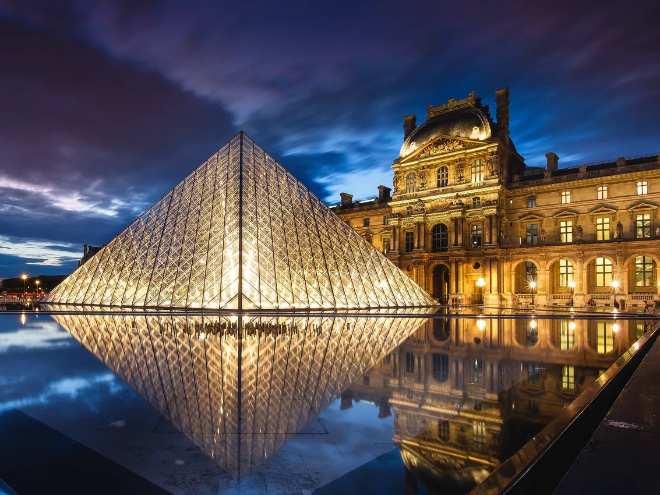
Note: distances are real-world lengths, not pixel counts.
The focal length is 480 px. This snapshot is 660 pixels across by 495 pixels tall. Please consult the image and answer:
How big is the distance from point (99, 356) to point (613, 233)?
130 ft

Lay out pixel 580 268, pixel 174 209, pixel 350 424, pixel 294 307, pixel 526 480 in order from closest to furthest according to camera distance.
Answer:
pixel 526 480 < pixel 350 424 < pixel 294 307 < pixel 174 209 < pixel 580 268

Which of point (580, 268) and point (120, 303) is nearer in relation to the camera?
point (120, 303)

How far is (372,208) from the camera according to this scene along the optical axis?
2004 inches

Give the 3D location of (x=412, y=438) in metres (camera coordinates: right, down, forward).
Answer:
(0.70, 1.63, 4.07)

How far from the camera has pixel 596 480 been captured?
2063 millimetres

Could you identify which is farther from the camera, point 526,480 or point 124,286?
point 124,286

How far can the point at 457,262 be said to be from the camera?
4273cm

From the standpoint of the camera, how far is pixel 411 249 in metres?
46.7

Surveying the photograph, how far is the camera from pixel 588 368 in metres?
7.72

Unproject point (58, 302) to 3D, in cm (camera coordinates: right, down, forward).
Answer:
(-1882, 381, 3283)

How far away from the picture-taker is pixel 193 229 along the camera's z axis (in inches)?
1086

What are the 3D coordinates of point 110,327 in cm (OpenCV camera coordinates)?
(-667, 244, 1444)

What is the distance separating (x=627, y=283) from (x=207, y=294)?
1214 inches

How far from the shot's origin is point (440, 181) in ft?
149

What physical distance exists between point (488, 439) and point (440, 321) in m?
15.7

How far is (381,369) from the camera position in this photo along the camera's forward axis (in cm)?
748

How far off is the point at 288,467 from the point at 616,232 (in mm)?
39570

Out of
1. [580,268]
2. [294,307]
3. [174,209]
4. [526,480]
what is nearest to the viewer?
[526,480]

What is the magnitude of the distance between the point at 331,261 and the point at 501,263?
19605 millimetres

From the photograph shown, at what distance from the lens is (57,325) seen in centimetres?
1632

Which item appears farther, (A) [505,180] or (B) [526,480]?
(A) [505,180]

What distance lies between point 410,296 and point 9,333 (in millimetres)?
24098
